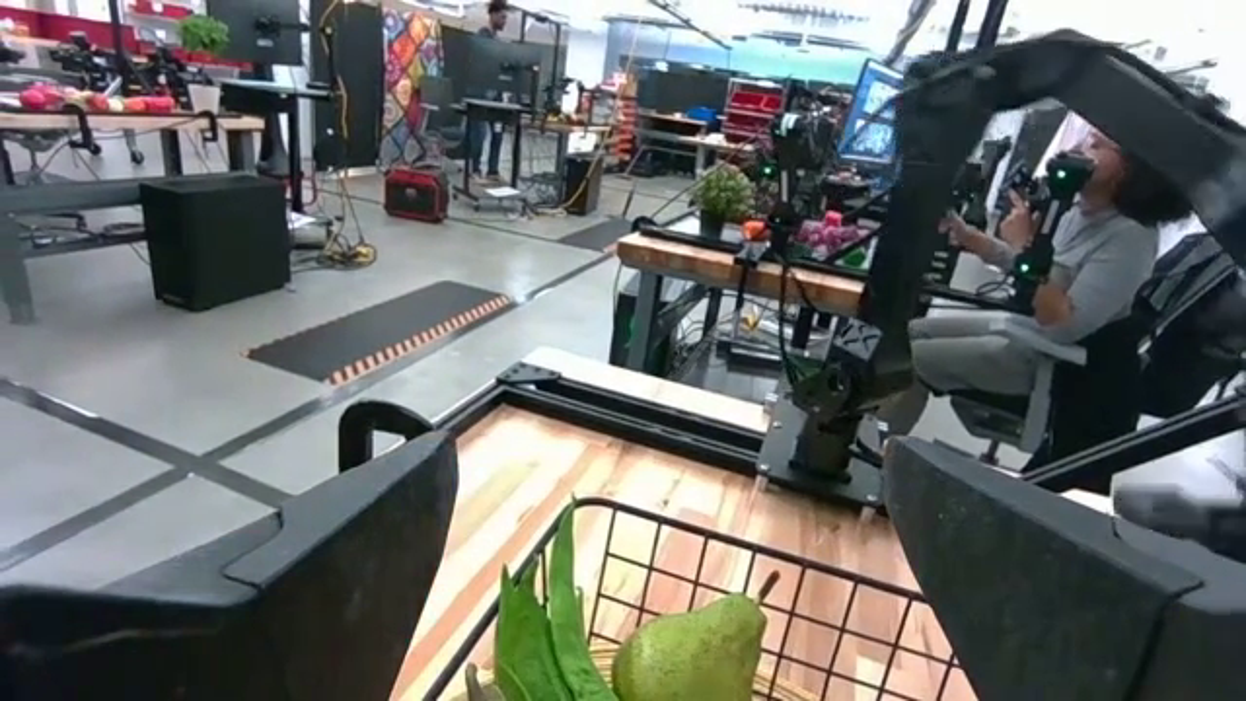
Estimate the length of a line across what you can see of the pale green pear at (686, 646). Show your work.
Physical size: about 7.8 cm
Endpoints: (620, 646), (762, 646)
Size in pixels = 762 - 620 = 142 px
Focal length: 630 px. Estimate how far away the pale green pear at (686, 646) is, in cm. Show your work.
Distance from the camera = focal length * physical size / size in pixels = 630 * 7.8 / 142 = 34.6 cm
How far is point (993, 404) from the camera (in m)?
1.54
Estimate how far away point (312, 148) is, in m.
4.06
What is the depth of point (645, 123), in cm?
515.1
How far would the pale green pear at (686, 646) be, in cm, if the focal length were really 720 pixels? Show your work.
Distance from the camera = focal length * physical size / size in pixels = 720 * 7.8 / 142 = 39.5 cm
